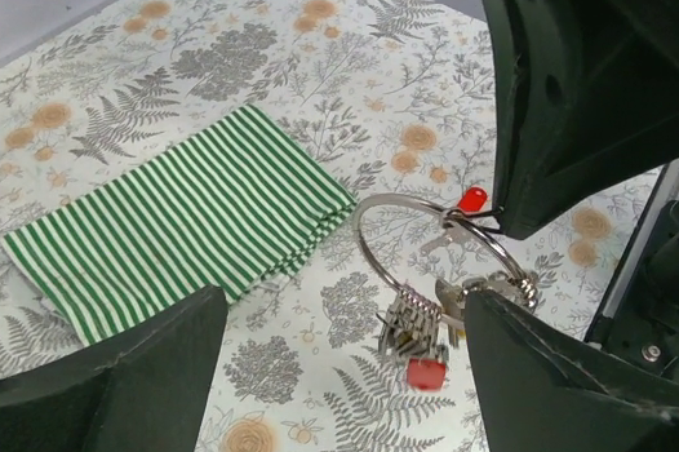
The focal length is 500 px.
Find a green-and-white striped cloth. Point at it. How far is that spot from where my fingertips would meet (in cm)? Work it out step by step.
Where the fingertips would meet: pixel (342, 300), depth: about 14.9 cm
Green-and-white striped cloth: pixel (230, 211), depth: about 48.4 cm
Ahead = object depth - fingertip depth = 48.4 - 14.9 = 33.5 cm
Right of the fingertips: about -11.7 cm
Down from the fingertips: about -4.4 cm
Total distance = sqrt(ahead^2 + right^2 + down^2) = sqrt(33.5^2 + (-11.7)^2 + (-4.4)^2) = 35.8 cm
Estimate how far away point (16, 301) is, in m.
0.435
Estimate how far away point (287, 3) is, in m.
0.691
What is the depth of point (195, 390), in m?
0.121
